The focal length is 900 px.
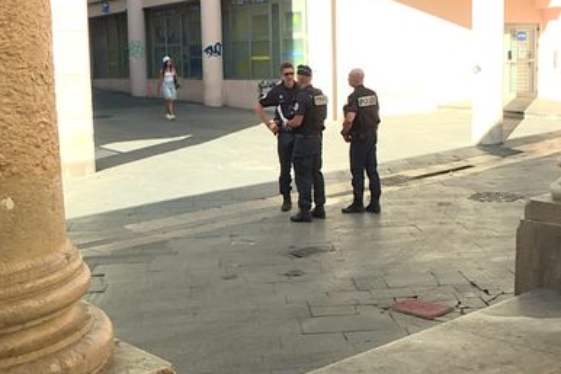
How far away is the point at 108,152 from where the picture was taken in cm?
1703

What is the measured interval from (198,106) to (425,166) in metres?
13.7

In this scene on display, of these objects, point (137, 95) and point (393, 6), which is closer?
point (393, 6)

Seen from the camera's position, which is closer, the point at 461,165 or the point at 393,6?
the point at 461,165

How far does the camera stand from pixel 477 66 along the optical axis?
17.6 metres

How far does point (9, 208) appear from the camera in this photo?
248 cm

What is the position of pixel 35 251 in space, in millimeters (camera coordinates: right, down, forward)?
(-689, 180, 2538)

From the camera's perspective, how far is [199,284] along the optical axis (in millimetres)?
7583

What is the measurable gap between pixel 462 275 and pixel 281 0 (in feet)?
59.8

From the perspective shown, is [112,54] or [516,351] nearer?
[516,351]

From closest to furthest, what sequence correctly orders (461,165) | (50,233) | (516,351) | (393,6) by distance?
(50,233) < (516,351) < (461,165) < (393,6)

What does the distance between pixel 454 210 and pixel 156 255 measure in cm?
376

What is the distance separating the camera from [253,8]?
2583cm

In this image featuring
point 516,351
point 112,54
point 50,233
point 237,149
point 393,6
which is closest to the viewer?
point 50,233

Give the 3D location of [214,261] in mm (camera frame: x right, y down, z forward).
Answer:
(-619, 695, 8408)

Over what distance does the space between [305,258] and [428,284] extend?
4.82ft

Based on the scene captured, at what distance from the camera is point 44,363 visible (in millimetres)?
2475

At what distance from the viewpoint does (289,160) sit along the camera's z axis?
420 inches

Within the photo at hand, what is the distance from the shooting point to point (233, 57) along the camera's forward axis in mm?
26979

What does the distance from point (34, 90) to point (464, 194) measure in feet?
31.9

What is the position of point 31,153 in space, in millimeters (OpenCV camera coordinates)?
(-698, -93, 2538)

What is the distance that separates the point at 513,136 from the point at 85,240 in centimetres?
1164

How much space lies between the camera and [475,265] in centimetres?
781
